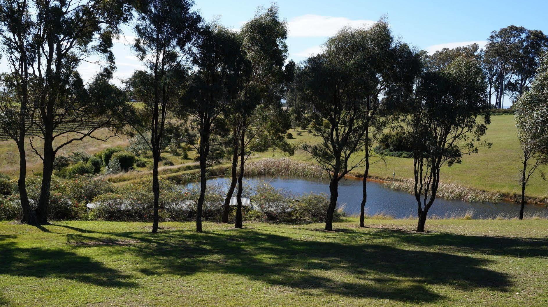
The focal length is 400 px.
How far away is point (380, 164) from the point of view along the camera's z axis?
174 ft

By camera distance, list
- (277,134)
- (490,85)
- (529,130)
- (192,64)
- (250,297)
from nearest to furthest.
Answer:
(250,297)
(529,130)
(192,64)
(277,134)
(490,85)

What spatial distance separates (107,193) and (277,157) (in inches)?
1149

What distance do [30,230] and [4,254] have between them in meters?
5.00

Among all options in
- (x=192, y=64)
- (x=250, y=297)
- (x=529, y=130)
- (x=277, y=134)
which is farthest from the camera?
(x=277, y=134)

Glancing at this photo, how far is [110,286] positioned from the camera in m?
9.64

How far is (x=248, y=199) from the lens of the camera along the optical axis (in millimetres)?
29211

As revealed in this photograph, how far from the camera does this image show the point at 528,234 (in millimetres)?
19787

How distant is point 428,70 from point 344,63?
4.50m

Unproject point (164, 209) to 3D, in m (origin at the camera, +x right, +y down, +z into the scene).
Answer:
(-7.13, 3.69, 26.01)

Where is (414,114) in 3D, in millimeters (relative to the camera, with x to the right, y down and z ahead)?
(7154, -1981, 20203)

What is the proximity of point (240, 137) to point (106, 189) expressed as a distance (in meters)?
12.6

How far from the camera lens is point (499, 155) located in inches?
1927

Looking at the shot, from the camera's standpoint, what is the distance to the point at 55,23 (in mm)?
17440

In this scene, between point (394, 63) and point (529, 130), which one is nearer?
point (529, 130)

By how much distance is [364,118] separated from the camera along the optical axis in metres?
20.6

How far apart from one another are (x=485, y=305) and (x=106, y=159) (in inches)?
1959

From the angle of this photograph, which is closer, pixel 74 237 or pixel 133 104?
pixel 74 237

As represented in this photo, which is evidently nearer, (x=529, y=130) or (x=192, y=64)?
(x=529, y=130)

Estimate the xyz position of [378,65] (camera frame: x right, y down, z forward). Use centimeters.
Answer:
(526, -442, 2010)

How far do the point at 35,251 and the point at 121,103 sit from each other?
24.8 feet

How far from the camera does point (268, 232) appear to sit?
19385 millimetres

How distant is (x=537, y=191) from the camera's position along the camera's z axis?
3838cm
